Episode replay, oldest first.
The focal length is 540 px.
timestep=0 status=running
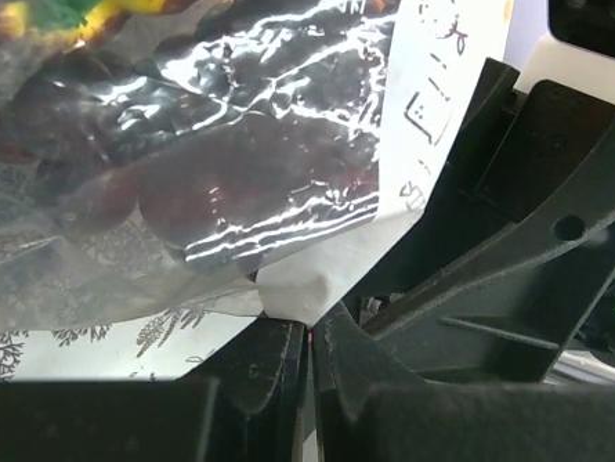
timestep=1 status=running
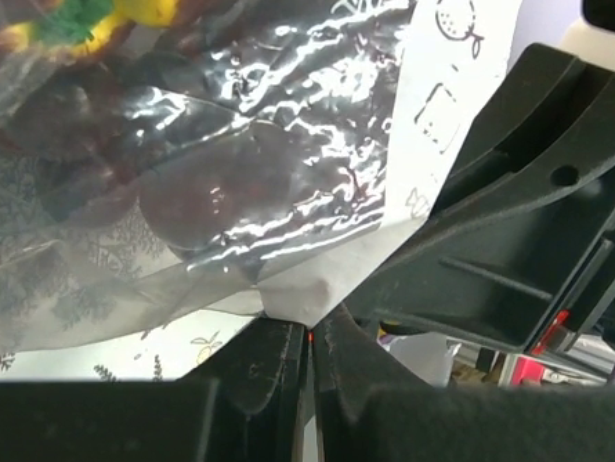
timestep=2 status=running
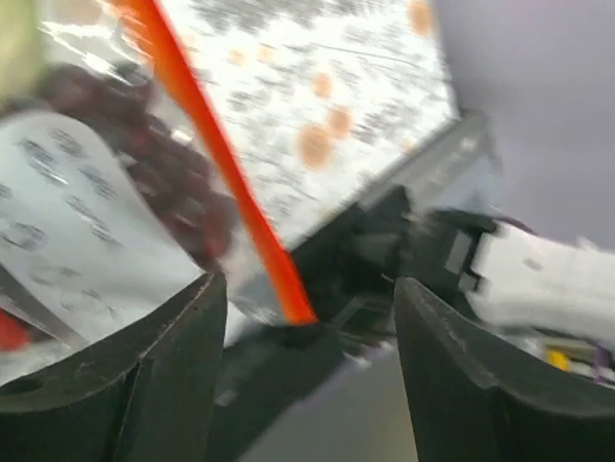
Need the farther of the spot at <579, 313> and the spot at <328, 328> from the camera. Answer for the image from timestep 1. spot at <579, 313>
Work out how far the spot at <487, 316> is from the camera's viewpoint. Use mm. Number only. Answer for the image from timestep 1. 192
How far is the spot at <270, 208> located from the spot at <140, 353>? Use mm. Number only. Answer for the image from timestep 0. 99
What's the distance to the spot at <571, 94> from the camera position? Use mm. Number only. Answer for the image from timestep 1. 195
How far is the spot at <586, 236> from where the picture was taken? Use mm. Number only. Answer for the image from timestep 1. 179
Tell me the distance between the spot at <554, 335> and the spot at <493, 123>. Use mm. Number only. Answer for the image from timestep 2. 358
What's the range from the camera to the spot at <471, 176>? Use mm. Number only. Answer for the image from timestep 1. 185
